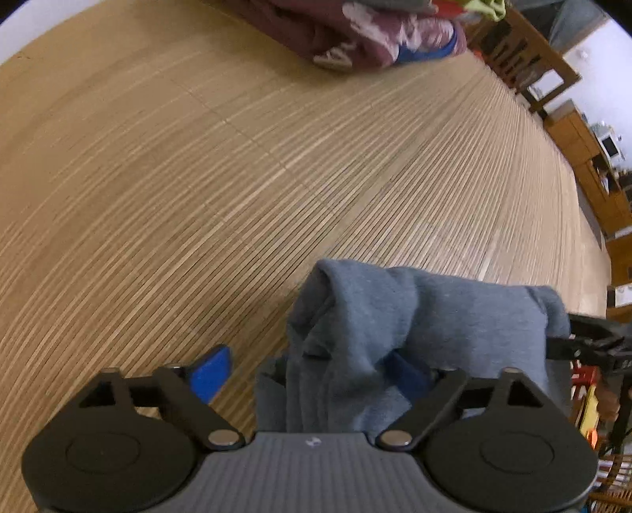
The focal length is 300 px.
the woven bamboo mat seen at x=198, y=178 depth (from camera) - 18.1 cm
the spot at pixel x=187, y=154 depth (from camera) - 18.2 cm
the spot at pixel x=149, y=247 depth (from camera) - 16.1 cm
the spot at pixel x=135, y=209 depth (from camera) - 16.2 cm
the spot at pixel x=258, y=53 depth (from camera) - 22.9 cm
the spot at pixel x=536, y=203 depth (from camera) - 33.0 cm
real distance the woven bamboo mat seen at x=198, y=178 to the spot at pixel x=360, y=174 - 12.5 cm
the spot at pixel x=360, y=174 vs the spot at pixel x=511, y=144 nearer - the spot at pixel x=360, y=174
